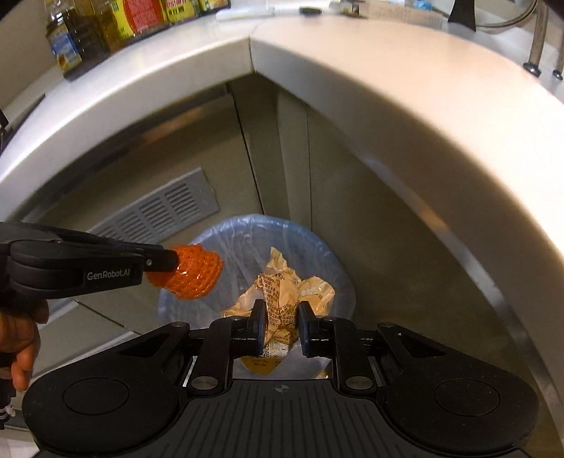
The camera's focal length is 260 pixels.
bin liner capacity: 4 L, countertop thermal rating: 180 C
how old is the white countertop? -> can't tell from the photo
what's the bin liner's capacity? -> 4 L
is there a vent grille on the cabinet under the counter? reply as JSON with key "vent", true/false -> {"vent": true}
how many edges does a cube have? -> 12 edges
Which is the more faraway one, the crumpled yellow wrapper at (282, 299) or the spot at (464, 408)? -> crumpled yellow wrapper at (282, 299)
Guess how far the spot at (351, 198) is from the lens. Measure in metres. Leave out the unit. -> 0.222
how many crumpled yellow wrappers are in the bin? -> There is one crumpled yellow wrapper in the bin.
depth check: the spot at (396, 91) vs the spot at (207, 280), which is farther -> spot at (207, 280)
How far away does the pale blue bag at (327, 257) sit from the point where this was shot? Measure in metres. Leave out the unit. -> 0.326
